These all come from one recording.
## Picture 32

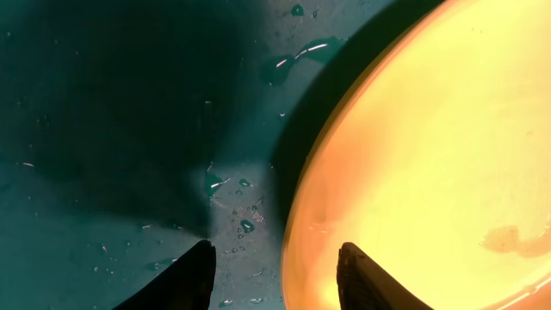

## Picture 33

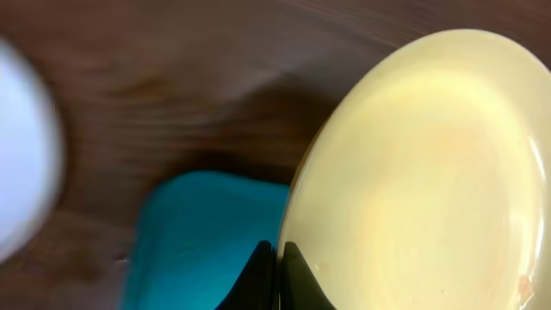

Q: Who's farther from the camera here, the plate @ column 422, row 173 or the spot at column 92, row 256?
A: the spot at column 92, row 256
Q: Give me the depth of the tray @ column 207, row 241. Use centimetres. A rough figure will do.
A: 24 cm
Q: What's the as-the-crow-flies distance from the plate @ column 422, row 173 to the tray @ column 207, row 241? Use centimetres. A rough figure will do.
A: 18 cm
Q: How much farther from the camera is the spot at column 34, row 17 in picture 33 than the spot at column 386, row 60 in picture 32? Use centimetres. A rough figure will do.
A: 11 cm
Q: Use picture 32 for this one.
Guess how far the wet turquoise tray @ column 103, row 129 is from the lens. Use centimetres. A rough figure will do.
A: 8 cm
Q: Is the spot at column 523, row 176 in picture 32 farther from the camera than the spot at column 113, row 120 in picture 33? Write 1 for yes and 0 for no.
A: 0
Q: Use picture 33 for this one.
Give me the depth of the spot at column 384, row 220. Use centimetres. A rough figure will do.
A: 11 cm
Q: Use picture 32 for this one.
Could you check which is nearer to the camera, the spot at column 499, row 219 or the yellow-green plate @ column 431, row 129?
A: the yellow-green plate @ column 431, row 129
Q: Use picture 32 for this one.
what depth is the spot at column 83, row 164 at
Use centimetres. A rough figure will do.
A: 9 cm
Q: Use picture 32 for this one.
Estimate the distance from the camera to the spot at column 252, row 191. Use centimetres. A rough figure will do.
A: 10 cm
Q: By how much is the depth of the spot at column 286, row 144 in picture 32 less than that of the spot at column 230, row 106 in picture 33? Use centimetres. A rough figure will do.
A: 14 cm
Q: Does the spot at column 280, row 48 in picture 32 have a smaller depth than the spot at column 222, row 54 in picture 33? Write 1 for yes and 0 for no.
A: 1
